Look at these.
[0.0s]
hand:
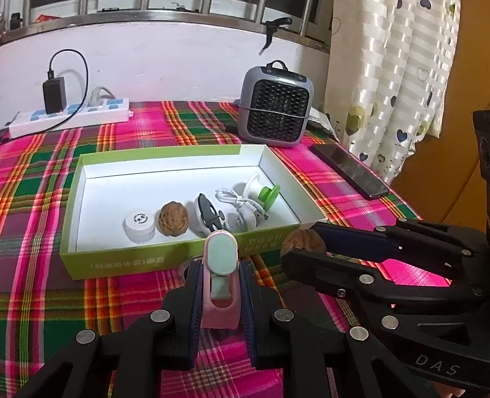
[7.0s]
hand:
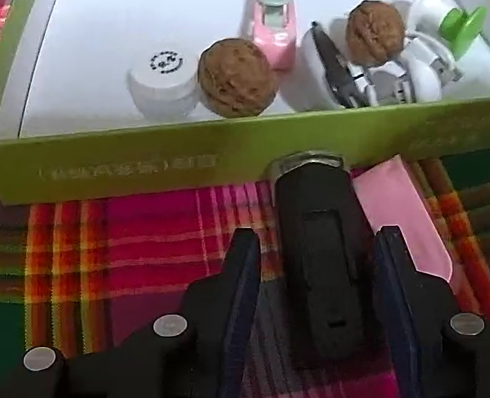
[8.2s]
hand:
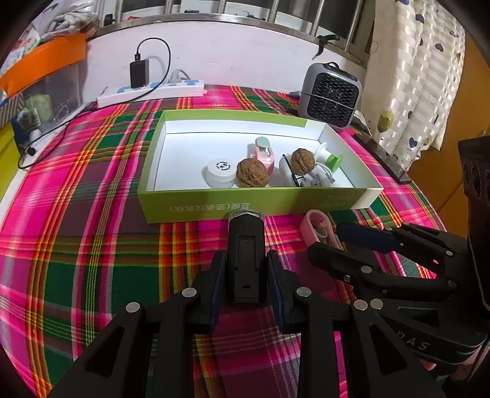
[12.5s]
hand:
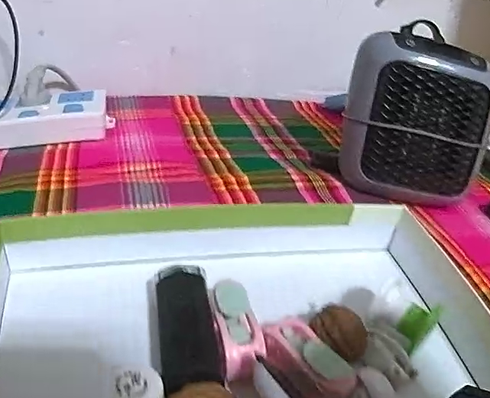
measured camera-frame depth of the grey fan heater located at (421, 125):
33.3 centimeters
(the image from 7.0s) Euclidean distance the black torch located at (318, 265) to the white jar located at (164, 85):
8.3 centimeters
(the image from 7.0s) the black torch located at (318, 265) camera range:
12.2 centimeters
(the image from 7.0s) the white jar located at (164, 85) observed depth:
15.3 centimeters
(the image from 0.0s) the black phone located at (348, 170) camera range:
39.9 centimeters
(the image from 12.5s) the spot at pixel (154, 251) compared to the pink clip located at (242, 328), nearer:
The pink clip located at (242, 328)
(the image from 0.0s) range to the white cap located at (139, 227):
19.2 centimeters
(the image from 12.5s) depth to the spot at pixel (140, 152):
38.8 centimeters
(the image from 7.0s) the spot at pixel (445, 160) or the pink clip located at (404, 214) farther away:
The spot at pixel (445, 160)
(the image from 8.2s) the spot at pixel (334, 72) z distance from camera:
24.6 centimeters
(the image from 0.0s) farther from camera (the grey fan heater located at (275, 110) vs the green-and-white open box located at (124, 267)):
The grey fan heater
